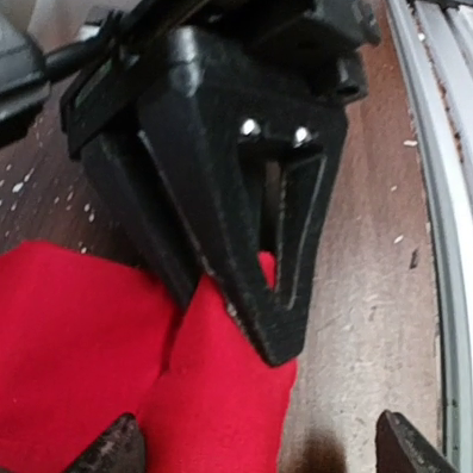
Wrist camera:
(1) The red fabric at x=61, y=342, relative to the gripper: left side or right side?
Solution: left
